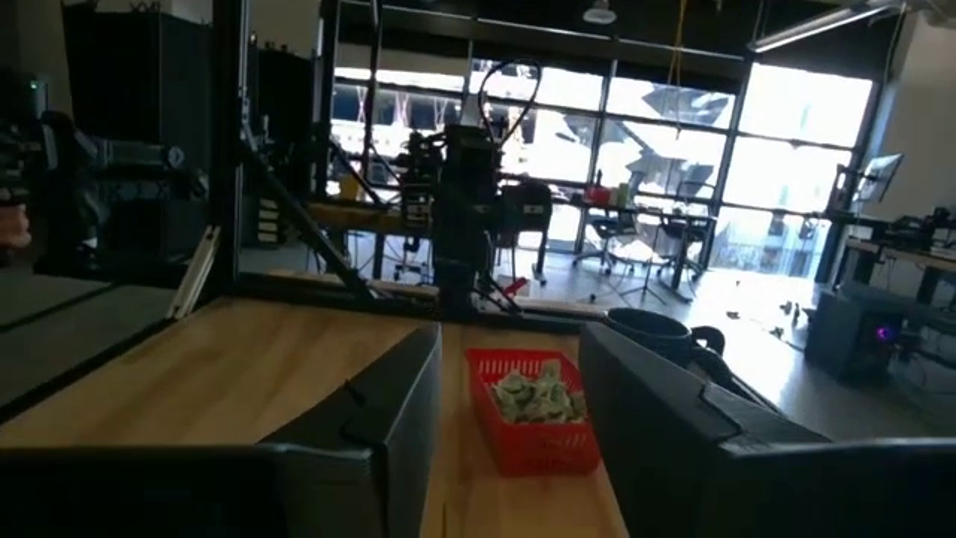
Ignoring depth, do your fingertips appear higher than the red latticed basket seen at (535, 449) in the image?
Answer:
yes
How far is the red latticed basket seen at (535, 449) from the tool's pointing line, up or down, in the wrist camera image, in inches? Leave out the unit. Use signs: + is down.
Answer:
8.8
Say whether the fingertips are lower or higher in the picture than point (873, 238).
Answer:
lower
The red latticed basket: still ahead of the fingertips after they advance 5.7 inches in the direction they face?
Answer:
yes
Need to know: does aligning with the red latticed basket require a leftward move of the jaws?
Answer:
no
